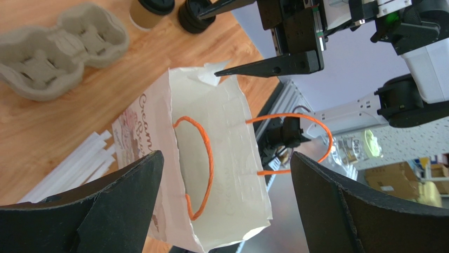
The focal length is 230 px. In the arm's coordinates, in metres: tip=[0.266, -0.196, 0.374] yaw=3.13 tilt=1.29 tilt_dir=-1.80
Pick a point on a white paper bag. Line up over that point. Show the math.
White paper bag: pixel (186, 93)
Where the gripper would land: (107, 188)
Offset right in the picture ~ 0.059 m
Offset up in the picture ~ 0.145 m
Picture right, in the arm's axes = (cos(yaw), sin(yaw)) = (cos(3.13), sin(3.13)) = (-1.000, 0.012)
Picture up, in the arm's axes = (-sin(yaw), cos(yaw)) = (-0.012, -1.000)
Move = offset right * picture right + offset up * picture up = 0.059 * (-1.000, 0.012) + 0.145 * (-0.012, -1.000) = (-0.061, -0.144) m
New position = tip + move = (0.266, -0.196) + (-0.061, -0.144) = (0.205, -0.340) m
Distance to move = sqrt((-0.061)**2 + (-0.144)**2) = 0.156 m
Lined up already (within 0.02 m)? 0.156 >= 0.02, so no
